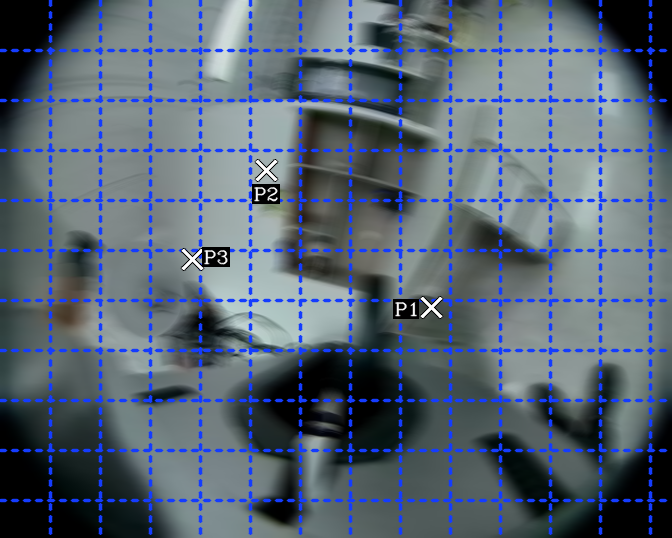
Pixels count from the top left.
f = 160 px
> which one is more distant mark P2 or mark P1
mark P1
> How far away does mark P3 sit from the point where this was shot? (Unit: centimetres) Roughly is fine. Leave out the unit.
127
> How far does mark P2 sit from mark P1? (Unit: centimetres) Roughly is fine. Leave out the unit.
132
